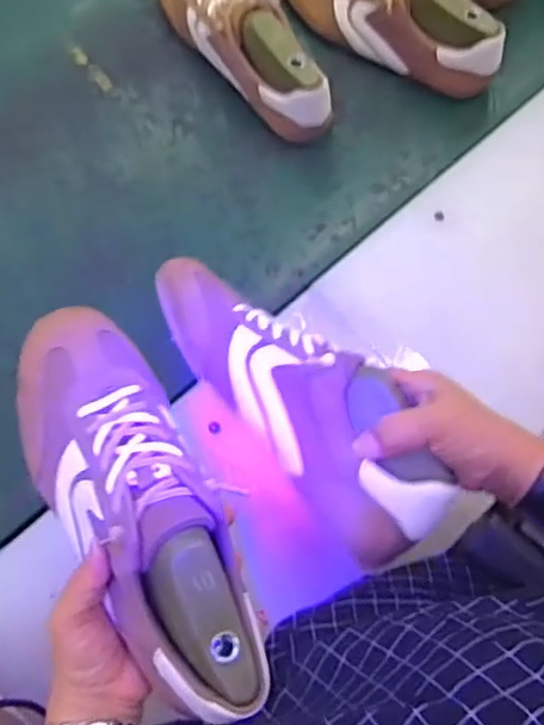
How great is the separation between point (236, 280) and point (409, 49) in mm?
321

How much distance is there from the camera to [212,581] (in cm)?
40.4

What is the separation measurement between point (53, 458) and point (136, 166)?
0.383 meters

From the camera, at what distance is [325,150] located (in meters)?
0.738

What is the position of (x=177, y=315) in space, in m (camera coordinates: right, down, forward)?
(-0.070, -0.036, 0.515)

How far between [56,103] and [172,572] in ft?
1.838

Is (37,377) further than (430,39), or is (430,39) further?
(430,39)

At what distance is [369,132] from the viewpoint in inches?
29.29

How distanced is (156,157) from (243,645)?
50.7cm

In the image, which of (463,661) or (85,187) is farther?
(85,187)

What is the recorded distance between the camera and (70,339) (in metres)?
0.467

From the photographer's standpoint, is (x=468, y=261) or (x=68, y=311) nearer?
(x=68, y=311)

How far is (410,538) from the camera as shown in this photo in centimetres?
47.3

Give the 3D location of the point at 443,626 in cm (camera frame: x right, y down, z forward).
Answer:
(8.0, 12.2, 33.2)

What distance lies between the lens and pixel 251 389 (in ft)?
1.617

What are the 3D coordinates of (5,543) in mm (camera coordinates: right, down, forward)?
(-233, 156, 636)

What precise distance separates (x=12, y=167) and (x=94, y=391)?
0.389 meters

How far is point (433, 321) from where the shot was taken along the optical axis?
63.1cm

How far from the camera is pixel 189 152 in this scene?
0.732 metres

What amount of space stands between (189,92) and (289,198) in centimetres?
17.4

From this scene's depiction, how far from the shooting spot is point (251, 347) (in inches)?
19.63

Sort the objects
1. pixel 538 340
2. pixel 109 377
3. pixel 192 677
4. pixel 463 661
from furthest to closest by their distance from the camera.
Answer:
pixel 538 340
pixel 109 377
pixel 192 677
pixel 463 661

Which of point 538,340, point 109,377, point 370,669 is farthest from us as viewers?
point 538,340
